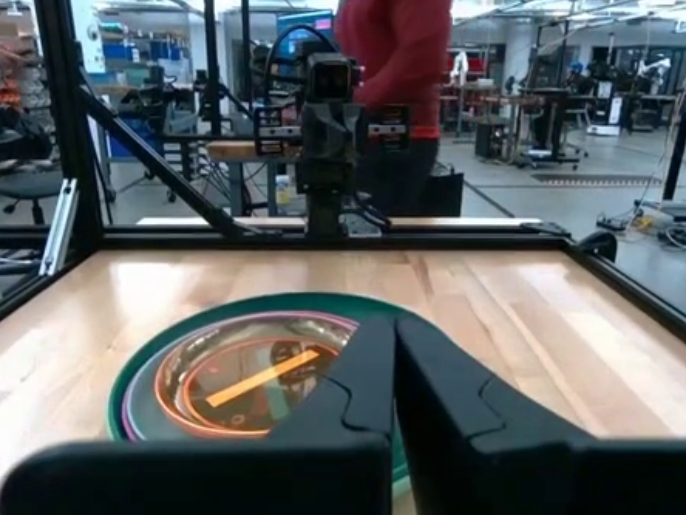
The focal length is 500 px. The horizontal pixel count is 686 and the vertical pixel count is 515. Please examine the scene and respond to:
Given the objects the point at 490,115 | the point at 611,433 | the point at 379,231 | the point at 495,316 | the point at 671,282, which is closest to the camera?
the point at 611,433

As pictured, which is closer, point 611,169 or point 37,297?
point 37,297

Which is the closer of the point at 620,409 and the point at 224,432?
the point at 224,432

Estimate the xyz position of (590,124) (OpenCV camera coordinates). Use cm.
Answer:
(243.9, -130.6, 492.2)

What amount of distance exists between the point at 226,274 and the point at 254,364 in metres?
0.300

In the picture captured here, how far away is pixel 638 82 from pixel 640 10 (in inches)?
25.17

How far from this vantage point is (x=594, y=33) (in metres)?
4.728

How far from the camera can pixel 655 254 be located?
3.154 meters

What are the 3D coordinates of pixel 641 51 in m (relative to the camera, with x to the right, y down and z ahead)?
(2.821, -1.938, 4.715)

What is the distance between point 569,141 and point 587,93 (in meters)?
0.473

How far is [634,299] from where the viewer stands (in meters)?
0.577

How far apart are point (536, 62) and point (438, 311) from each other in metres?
4.897

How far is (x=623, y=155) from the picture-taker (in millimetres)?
4746

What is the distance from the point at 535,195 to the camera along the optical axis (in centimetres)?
386.1

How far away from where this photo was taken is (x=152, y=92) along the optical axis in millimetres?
2143

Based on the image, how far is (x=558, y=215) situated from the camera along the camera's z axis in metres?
3.303

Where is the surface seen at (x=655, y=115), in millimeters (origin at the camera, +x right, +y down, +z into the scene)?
(3023, -1373, 4824)

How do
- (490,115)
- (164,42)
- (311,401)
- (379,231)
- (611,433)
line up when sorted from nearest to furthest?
(311,401)
(611,433)
(379,231)
(164,42)
(490,115)

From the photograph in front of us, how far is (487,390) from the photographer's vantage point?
0.070 meters

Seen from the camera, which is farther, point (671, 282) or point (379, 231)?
point (671, 282)

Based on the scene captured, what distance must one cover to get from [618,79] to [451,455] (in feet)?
18.483

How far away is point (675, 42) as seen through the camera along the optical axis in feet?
15.263

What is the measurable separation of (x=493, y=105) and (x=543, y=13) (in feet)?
3.075
